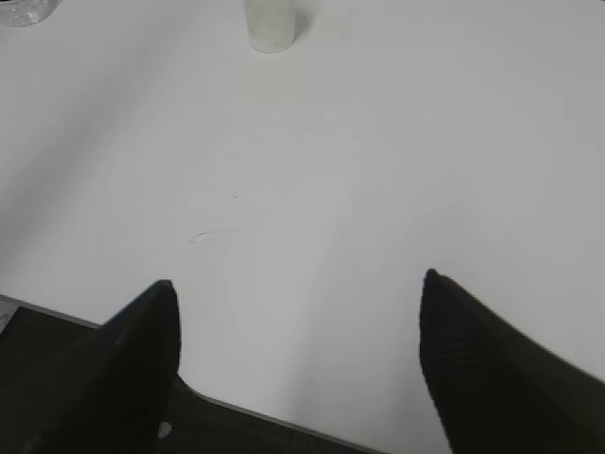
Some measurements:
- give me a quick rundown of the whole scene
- A mostly bare white tabletop fills the view, with a whitish cup-like object cut off at the top edge and a clear, shiny object in the top left corner. Dark gripper parts come in from the bottom on the left and right, and the floor past the table edge is dark.
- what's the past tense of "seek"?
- The past tense of "seek" is "sought".
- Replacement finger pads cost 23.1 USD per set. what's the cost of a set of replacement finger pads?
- A set of replacement finger pads costs 23.1 USD.
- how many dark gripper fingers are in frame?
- There are two dark gripper fingers in frame.
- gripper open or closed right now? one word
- Open
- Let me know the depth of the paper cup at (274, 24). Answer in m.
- The paper cup at (274, 24) is at a depth of 0.50m.
